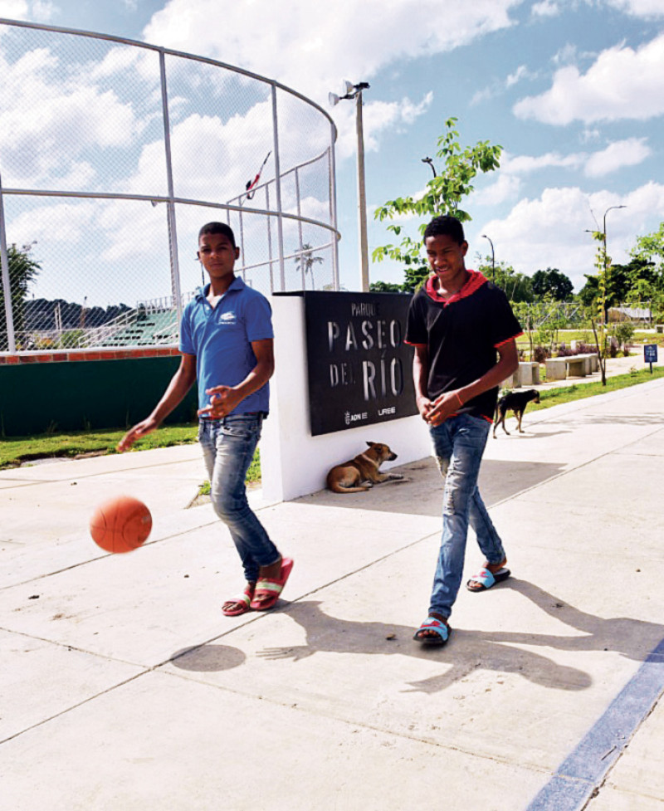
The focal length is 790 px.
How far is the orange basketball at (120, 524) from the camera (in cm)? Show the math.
Edges: (89, 526), (152, 525)
True size ≈ 31.3 cm
Size in the image = √((152 - 89)² + (526 - 525)²) = 63 px
Depth = focal length × true size / size in the image = 790 × 31.3 / 63 = 392.5 cm
